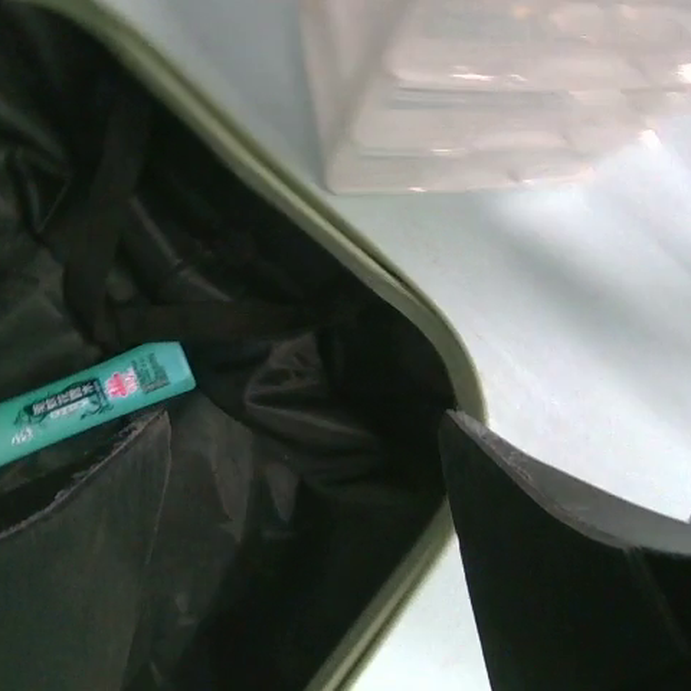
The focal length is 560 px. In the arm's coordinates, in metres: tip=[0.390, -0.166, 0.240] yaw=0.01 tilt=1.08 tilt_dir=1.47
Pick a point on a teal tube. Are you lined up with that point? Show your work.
Teal tube: at (59, 411)
Going straight down, the gripper lands at: (238, 438)
Offset right in the picture: about -0.103 m
Offset up in the picture: about 0.015 m
Picture right, in the arm's axes = (cos(yaw), sin(yaw)) = (cos(0.01), sin(0.01)) = (1.000, 0.010)
Picture up, in the arm's axes = (-sin(yaw), cos(yaw)) = (-0.010, 1.000)
Move = offset right * picture right + offset up * picture up = -0.103 * (1.000, 0.010) + 0.015 * (-0.010, 1.000) = (-0.103, 0.014) m
New position = tip + move = (0.390, -0.166) + (-0.103, 0.014) = (0.287, -0.152) m
Length of the move = sqrt((-0.103)^2 + 0.014^2) = 0.104 m
Lined up (within 0.02 m)? 0.104 >= 0.02, so no
